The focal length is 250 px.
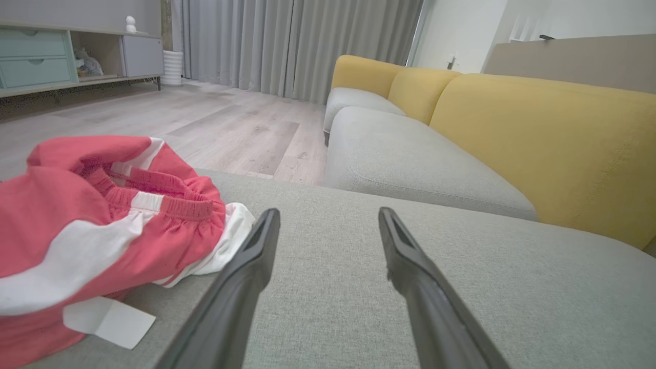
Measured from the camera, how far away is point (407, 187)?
0.627 metres

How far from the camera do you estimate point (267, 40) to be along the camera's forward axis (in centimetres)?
320.5

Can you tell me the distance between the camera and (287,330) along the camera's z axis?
19.8 cm

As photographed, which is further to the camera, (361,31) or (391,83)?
(361,31)

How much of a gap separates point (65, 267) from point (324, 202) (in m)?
0.292

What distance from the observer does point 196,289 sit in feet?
0.706

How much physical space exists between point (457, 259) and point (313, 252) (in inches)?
7.13

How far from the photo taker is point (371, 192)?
2.040ft

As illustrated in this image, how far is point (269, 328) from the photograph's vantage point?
19.8 cm

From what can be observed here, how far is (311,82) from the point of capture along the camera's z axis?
3.450 metres

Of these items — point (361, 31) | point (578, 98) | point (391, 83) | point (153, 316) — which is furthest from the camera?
point (361, 31)

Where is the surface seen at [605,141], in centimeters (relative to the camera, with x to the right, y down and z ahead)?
(68.2, -13.3, 58.0)

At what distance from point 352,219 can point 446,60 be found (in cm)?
242.4

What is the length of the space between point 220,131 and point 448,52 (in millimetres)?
2043

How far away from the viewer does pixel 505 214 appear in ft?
2.153

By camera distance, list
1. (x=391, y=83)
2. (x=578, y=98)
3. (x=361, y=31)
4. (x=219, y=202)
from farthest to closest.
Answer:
1. (x=361, y=31)
2. (x=391, y=83)
3. (x=578, y=98)
4. (x=219, y=202)

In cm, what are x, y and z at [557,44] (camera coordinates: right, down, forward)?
(106.9, -70.6, 110.4)

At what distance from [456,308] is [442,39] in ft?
9.598

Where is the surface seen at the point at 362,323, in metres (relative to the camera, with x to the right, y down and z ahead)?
(0.029, 0.110, 0.214)

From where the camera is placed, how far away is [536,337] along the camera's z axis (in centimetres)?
22.8

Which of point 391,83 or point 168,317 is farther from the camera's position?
point 391,83

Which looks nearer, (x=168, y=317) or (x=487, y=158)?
(x=168, y=317)

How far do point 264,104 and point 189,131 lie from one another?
4.365ft
